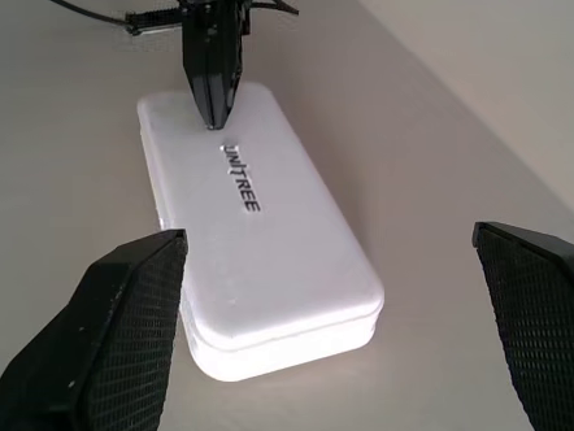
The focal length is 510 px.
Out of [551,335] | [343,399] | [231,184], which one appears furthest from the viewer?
[231,184]

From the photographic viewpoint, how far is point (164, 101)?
1.064 ft

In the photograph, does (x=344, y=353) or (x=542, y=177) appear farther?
(x=542, y=177)

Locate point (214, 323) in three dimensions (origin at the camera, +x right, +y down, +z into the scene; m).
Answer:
(-0.030, 0.046, 0.218)

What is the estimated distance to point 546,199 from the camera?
0.329 meters

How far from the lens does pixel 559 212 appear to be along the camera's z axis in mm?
321

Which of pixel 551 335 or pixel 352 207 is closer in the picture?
pixel 551 335

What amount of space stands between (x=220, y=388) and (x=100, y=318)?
6.71 inches

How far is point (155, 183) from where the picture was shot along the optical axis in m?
0.279

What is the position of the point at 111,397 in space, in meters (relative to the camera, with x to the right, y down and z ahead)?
(-0.022, 0.023, 0.065)

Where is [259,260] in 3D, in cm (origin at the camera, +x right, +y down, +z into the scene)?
(-1.3, 2.1, 23.9)

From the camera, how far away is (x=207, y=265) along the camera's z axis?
0.773ft

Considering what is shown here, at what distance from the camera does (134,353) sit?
2.85 inches

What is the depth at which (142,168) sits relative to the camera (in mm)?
318

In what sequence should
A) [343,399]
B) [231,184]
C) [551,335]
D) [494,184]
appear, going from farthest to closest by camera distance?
[494,184] > [231,184] > [343,399] > [551,335]

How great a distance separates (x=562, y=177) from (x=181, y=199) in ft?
0.846

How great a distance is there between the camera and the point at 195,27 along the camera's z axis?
0.298 meters

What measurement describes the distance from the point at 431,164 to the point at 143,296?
0.296 meters

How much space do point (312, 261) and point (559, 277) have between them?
6.69 inches

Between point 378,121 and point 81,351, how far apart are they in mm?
337

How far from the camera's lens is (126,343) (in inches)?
2.75

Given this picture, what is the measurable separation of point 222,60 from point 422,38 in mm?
264

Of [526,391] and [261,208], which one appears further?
[261,208]
